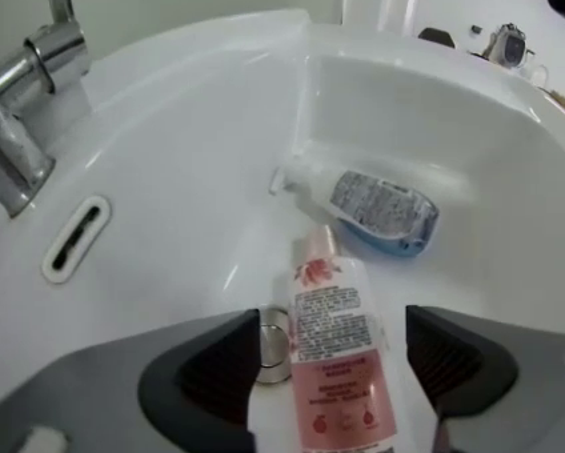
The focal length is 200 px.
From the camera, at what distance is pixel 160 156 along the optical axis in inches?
4.97

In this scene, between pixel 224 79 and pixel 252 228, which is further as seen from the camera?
pixel 252 228

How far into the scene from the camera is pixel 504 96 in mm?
121

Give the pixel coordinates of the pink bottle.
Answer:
(337,409)

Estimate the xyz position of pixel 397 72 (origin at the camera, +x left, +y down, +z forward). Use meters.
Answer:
(-0.129, -0.188, 0.175)

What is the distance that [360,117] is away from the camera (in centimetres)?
22.6

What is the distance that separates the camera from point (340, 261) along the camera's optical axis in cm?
13.7

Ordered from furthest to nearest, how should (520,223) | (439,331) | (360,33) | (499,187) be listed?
(360,33), (499,187), (520,223), (439,331)

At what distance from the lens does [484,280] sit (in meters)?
0.14

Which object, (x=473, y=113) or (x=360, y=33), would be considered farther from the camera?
(x=360, y=33)

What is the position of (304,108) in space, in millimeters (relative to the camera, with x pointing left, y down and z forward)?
(-23, -155, 239)

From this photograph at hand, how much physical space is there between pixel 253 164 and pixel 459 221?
0.24 m

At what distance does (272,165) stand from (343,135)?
11.0 centimetres

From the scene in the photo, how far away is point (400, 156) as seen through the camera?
0.740ft

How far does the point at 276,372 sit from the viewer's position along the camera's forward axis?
149 mm

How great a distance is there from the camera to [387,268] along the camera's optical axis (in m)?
0.17

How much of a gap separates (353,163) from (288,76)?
136mm

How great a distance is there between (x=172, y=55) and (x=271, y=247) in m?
0.22
